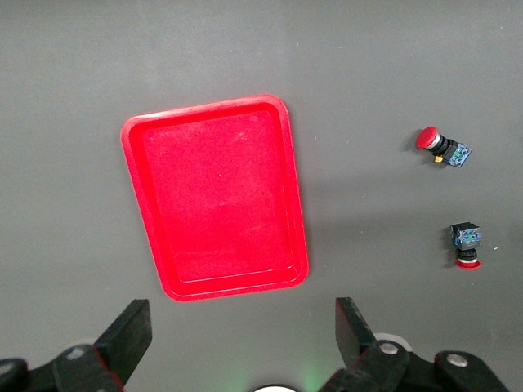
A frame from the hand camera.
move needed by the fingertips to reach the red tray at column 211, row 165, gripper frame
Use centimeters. 7.8cm left, then 8.7cm up, then 37.4cm forward
